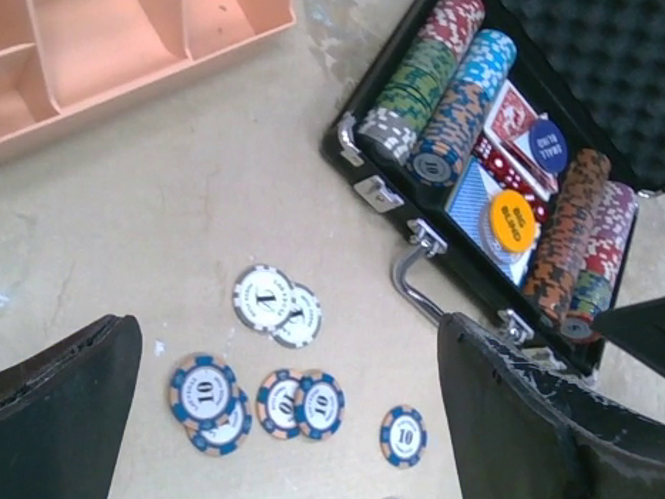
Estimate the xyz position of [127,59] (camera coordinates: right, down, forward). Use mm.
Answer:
(-111, -102, 322)

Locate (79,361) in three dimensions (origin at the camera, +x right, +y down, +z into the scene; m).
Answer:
(-0.046, 0.020, 0.110)

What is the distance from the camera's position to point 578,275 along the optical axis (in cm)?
51.4

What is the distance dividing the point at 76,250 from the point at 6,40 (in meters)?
0.107

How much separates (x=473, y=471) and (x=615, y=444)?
49 millimetres

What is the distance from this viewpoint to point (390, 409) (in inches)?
16.38

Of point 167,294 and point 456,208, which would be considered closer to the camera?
point 167,294

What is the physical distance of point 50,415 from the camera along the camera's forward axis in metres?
0.099

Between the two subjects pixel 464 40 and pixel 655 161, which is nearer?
pixel 464 40

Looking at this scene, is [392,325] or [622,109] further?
[622,109]

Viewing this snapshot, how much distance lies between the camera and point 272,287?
1.229 feet

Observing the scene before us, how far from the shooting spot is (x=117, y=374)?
13.1 cm

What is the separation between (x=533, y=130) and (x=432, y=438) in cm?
26.3

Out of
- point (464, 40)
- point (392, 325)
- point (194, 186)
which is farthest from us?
point (464, 40)

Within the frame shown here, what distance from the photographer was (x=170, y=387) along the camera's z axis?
0.332 meters

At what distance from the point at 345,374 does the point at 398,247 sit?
102mm

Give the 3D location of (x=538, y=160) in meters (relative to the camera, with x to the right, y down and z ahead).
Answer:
(0.172, -0.074, 0.511)

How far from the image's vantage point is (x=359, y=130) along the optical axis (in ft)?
1.325

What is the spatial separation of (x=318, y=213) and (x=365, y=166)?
44 mm

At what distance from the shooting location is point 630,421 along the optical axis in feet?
0.278

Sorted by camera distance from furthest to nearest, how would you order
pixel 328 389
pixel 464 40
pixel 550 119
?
pixel 550 119
pixel 464 40
pixel 328 389

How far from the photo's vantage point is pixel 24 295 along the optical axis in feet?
0.975

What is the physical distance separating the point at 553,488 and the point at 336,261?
1.101ft
